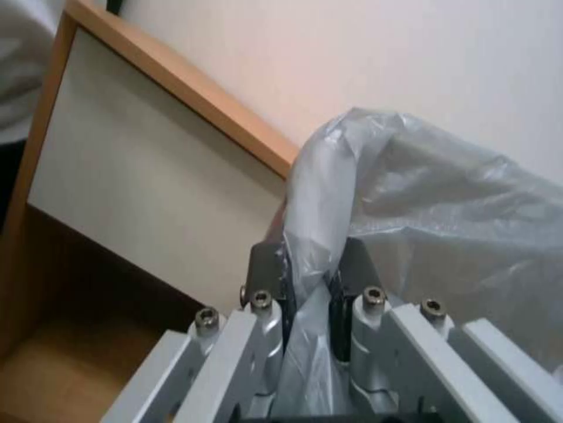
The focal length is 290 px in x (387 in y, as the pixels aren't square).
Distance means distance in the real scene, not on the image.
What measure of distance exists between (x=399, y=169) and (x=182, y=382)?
121mm

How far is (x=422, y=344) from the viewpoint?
7.3 cm

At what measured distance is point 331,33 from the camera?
23.50 inches

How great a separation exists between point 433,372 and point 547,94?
841 mm

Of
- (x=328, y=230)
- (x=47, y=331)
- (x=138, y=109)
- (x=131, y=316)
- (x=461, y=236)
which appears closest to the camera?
(x=328, y=230)

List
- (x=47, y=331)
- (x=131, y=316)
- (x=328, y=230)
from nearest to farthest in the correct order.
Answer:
(x=328, y=230) → (x=47, y=331) → (x=131, y=316)

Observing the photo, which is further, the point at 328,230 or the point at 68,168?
the point at 68,168

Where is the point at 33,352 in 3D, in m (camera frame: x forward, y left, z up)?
(0.407, 0.361, -0.149)

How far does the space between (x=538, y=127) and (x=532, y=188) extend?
72.0 centimetres

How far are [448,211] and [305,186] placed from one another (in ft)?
0.275

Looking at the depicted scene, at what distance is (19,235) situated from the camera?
30.7cm

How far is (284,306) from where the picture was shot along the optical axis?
0.104m

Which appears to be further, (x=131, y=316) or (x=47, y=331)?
(x=131, y=316)

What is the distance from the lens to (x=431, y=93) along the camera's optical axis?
64.8 cm

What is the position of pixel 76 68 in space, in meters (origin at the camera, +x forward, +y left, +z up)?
(0.271, 0.199, 0.107)

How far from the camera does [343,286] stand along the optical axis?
0.105 m

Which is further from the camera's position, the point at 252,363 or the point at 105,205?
the point at 105,205

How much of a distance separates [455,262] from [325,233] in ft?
0.287

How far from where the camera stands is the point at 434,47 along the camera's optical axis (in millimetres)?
625

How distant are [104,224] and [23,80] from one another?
0.586 feet

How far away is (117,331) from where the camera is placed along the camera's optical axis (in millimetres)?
513

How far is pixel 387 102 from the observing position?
2.110 ft

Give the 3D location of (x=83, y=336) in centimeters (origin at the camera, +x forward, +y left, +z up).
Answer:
(46.8, 33.1, -15.1)
